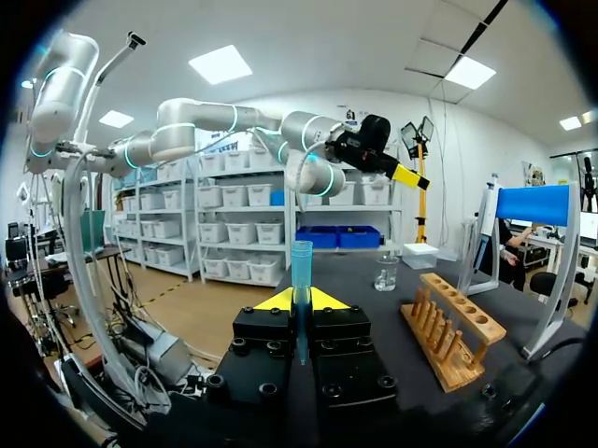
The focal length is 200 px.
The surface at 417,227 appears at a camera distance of 229.5 centimetres.
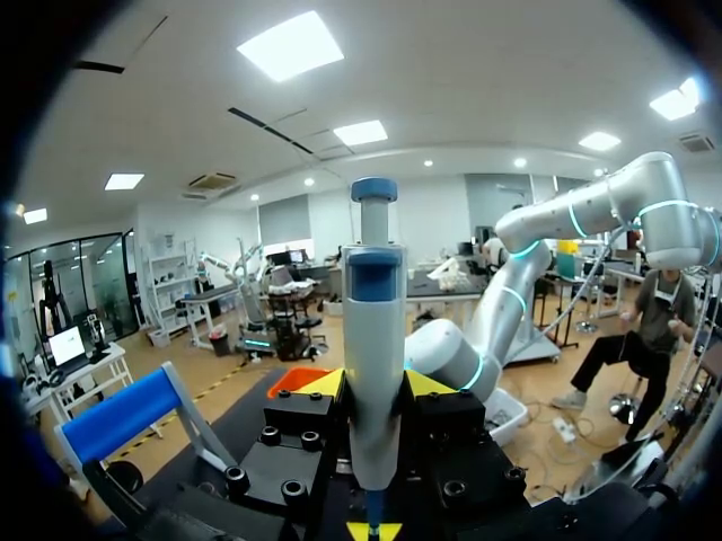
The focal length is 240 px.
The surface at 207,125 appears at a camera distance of 159.9 centimetres.
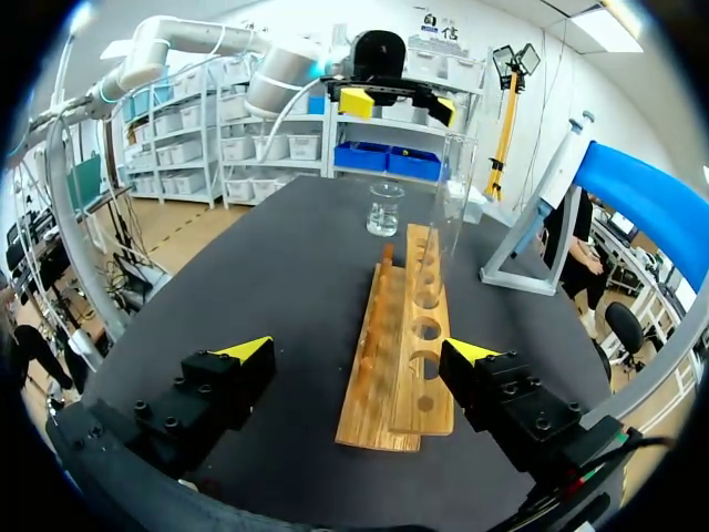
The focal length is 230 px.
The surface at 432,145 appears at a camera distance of 205.8 centimetres.
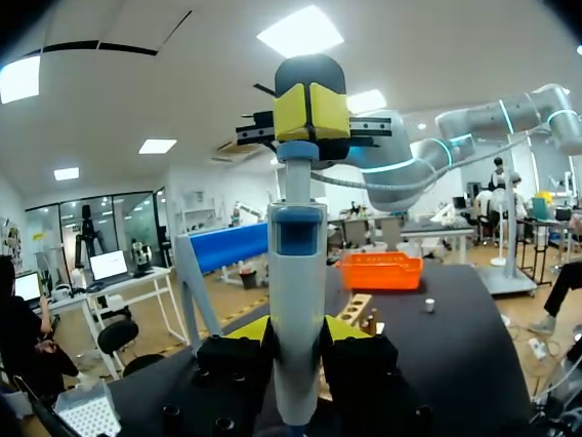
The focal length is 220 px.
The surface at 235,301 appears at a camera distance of 272.3 centimetres.
